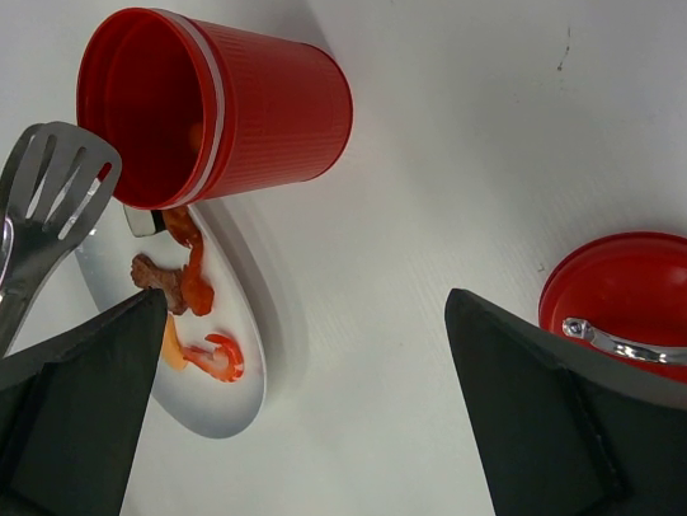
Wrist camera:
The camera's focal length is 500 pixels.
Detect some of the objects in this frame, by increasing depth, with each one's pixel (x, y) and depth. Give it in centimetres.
red cup: [192, 111], 34.6 cm
white oval plate: [208, 407], 48.0 cm
brown meat piece: [145, 273], 49.7 cm

